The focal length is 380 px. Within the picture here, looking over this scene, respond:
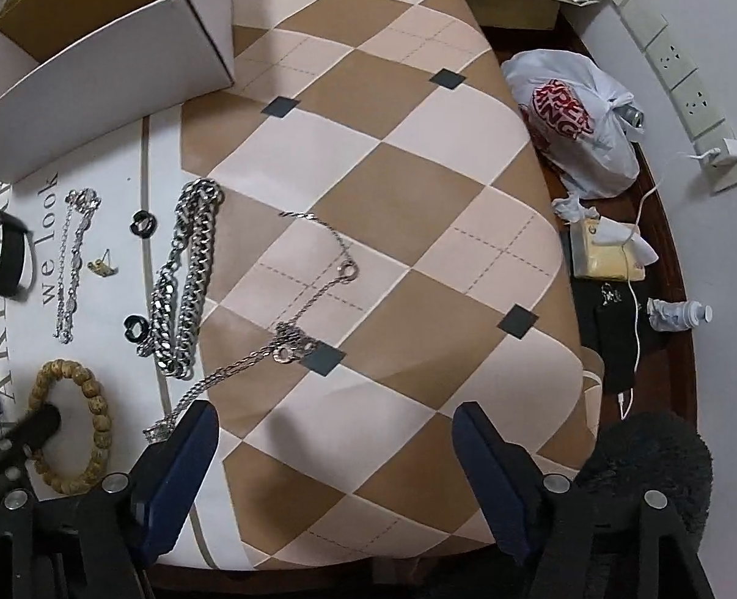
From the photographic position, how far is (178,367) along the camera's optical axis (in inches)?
5.94

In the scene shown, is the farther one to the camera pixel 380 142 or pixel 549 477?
pixel 380 142

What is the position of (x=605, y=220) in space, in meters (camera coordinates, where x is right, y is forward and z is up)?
(0.379, 0.506, 0.125)

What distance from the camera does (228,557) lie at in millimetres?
144

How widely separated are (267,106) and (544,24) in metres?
0.736

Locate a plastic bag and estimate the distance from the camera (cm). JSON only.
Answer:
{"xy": [575, 131], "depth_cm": 46.3}

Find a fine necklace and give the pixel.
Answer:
(300, 313)

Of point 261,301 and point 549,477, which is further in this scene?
point 261,301

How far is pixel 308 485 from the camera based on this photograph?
5.82 inches

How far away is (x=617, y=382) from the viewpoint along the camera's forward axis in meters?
0.559

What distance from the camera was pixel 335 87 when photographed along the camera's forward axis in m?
0.164

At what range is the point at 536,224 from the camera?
0.515ft

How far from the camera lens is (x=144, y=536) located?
0.057 metres

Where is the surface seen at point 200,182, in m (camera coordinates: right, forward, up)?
(-0.077, 0.157, 0.055)

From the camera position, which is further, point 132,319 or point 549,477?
point 132,319

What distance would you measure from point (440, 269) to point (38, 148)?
0.762 feet

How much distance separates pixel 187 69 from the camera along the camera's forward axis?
0.141 m

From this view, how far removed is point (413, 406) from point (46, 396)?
199mm

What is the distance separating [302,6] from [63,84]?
140 mm
